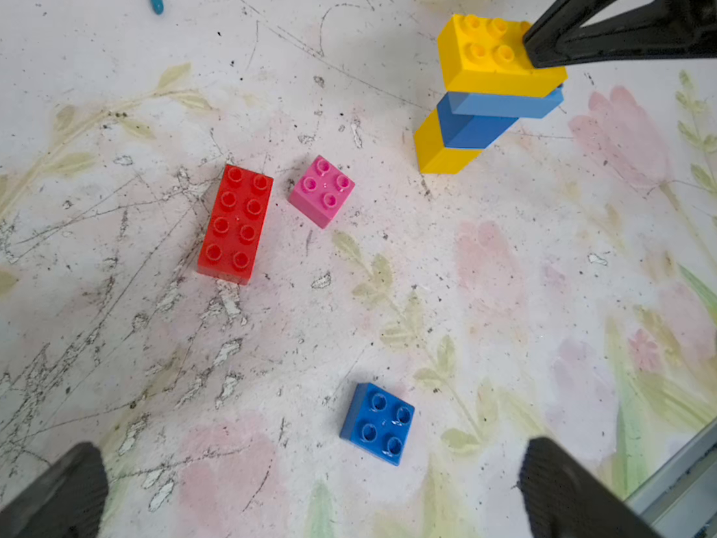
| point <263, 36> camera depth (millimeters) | 314 |
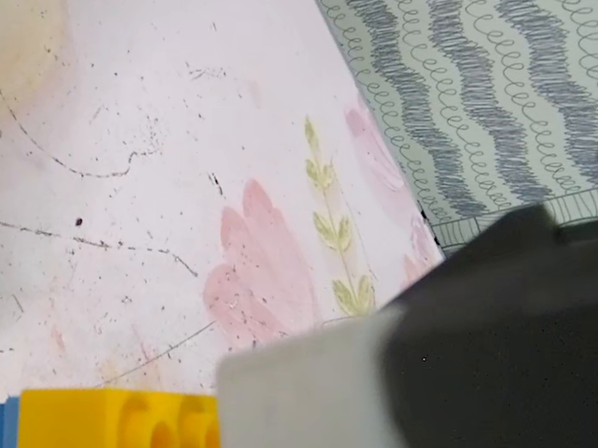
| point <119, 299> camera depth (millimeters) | 259 |
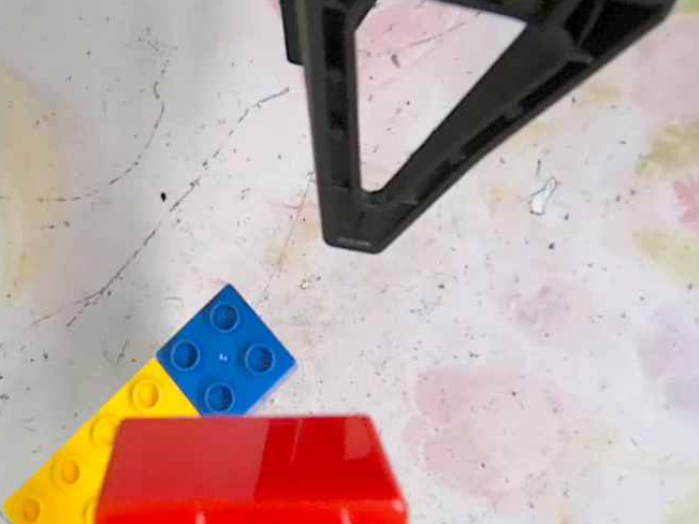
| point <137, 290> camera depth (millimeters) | 337 |
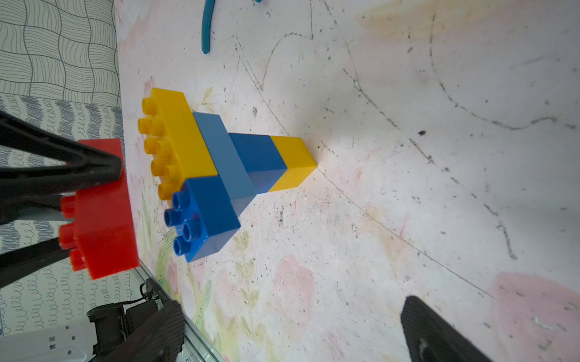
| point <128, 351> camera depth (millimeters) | 68 |
